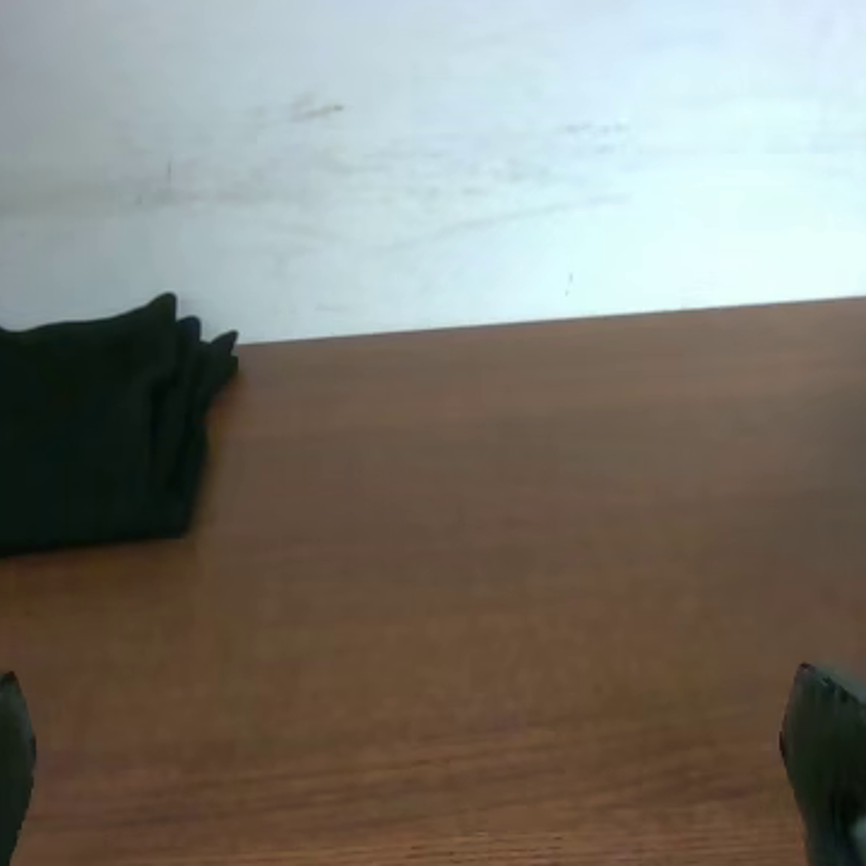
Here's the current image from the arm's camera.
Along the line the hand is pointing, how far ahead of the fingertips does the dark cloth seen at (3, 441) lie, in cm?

34.8 centimeters

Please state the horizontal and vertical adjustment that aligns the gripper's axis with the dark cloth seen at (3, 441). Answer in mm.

248 millimeters left / 138 millimeters down

